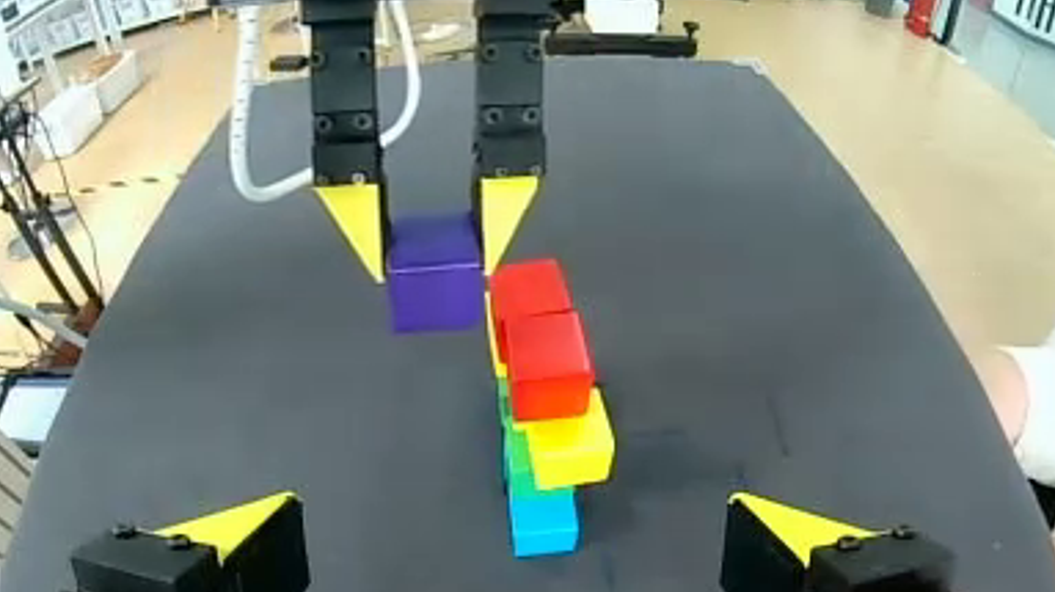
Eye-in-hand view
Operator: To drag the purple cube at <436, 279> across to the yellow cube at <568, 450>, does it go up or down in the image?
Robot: down
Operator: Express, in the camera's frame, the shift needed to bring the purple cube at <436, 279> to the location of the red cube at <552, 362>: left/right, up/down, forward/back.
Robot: right: 1.5 inches, down: 1.2 inches and forward: 1.1 inches
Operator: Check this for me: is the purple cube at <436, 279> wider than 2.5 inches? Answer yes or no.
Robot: no
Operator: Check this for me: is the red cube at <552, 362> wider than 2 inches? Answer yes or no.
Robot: no
